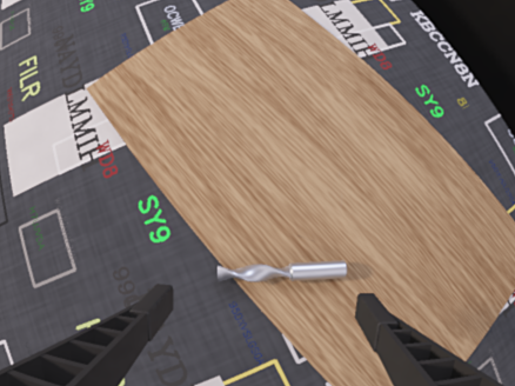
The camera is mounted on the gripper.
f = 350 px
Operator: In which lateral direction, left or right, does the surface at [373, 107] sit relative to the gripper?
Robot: right
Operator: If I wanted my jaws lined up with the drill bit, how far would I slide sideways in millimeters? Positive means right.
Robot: 14
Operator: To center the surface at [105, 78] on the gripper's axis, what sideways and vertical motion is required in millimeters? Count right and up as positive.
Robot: [-142, 134]
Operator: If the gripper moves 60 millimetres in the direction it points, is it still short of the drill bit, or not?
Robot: yes
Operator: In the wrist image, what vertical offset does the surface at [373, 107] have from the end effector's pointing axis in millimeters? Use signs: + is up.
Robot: 106
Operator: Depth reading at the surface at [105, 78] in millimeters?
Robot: 282
